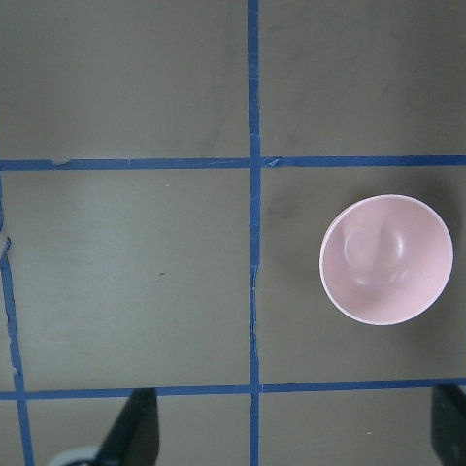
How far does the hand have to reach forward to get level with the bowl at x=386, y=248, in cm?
29.1
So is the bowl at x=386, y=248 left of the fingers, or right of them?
right
